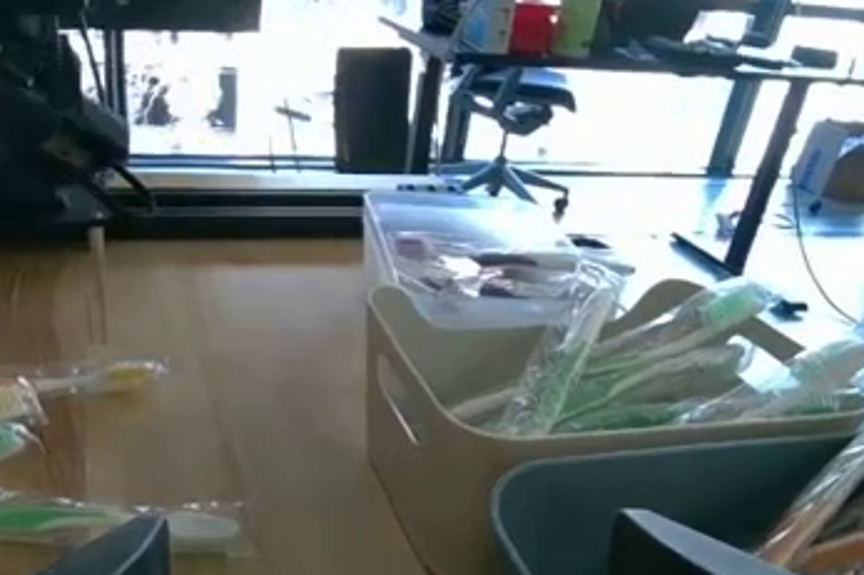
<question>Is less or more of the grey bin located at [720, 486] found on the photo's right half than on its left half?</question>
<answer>more</answer>
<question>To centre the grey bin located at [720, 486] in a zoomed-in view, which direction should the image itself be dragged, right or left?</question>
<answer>left</answer>
